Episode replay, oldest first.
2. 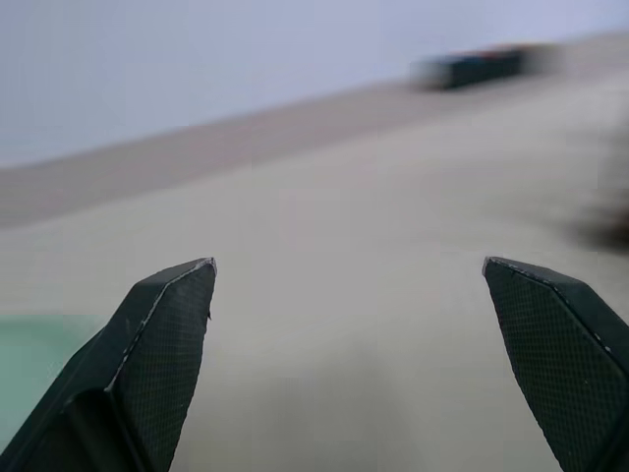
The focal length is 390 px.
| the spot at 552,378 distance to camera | 74 millimetres |
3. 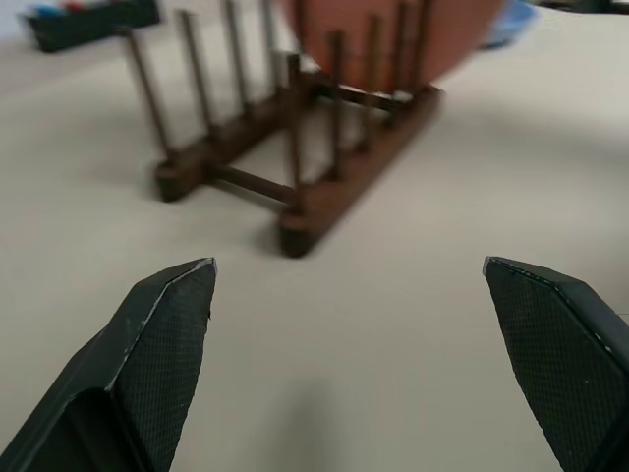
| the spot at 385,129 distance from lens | 287 millimetres |
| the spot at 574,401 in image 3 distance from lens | 67 millimetres |
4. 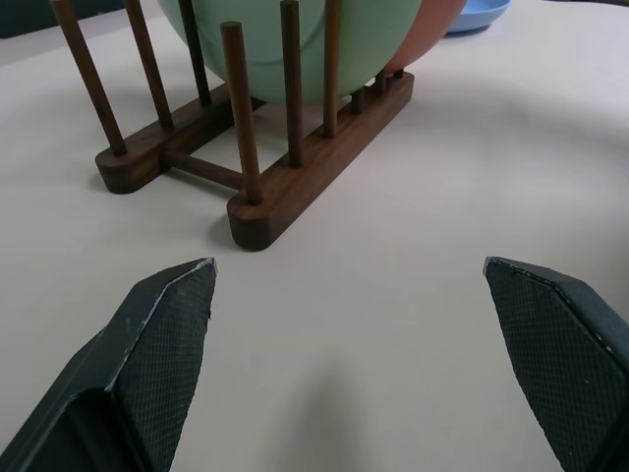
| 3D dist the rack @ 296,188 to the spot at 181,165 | 82 millimetres |
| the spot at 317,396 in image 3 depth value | 152 millimetres |
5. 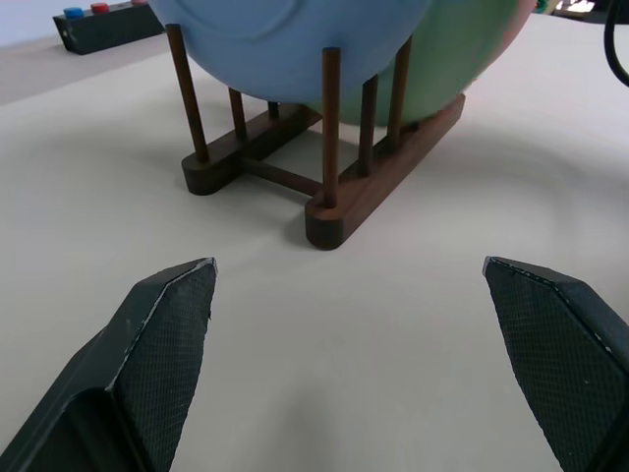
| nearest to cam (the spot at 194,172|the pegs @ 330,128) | the pegs @ 330,128 |
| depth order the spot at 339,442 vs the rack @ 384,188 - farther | the rack @ 384,188 |
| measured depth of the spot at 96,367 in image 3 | 58 millimetres |
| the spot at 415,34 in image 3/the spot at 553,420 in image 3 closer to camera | the spot at 553,420 in image 3 |
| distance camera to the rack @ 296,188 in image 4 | 218 millimetres |
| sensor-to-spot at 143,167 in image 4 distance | 247 millimetres |
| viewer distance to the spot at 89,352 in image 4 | 61 millimetres |
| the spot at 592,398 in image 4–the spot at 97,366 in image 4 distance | 80 millimetres |
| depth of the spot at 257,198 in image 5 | 264 millimetres |
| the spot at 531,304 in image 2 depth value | 80 millimetres |
